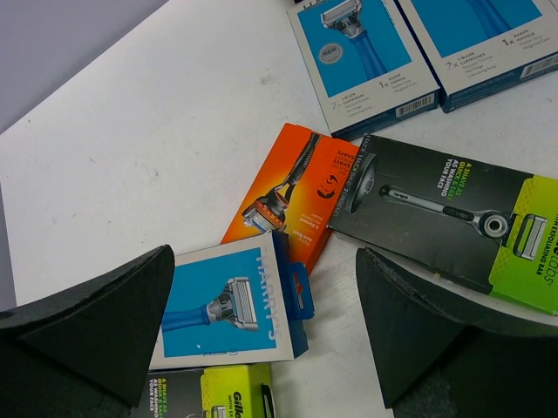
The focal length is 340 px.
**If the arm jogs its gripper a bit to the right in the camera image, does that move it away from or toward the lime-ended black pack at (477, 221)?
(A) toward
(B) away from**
(A)

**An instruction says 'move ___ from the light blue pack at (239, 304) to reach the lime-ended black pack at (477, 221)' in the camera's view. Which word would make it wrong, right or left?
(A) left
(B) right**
(A)

